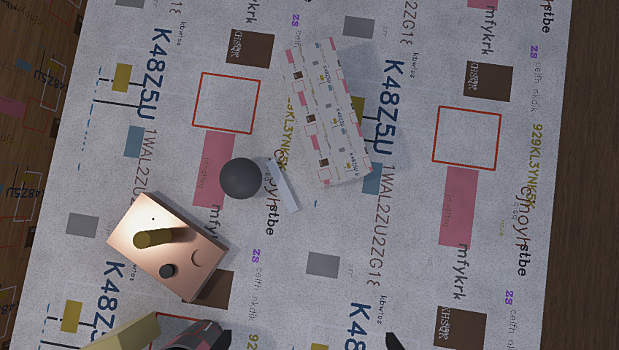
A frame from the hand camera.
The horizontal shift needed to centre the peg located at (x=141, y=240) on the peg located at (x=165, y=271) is 1.9 in.
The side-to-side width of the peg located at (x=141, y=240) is 0.9 in.
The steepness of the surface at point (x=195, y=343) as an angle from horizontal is 89 deg.
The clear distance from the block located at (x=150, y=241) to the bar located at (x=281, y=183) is 4.1 in.
